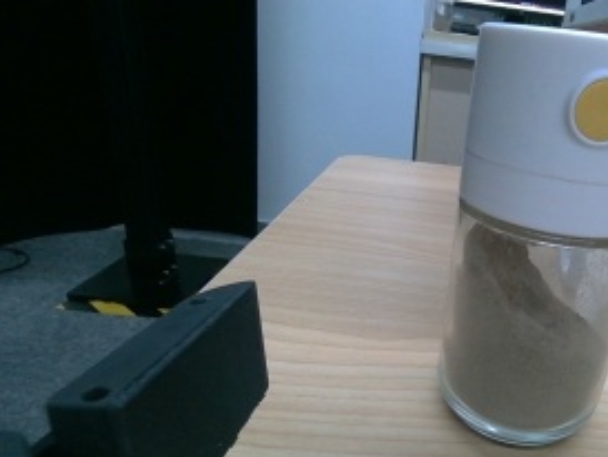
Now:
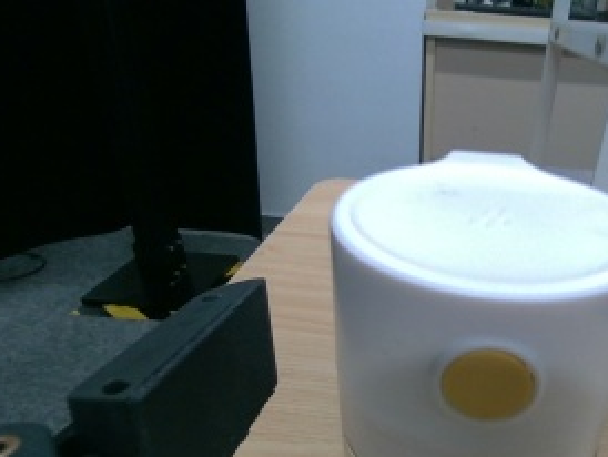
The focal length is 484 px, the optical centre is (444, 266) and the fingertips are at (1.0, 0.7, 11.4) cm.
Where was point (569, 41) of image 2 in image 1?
[585, 16]
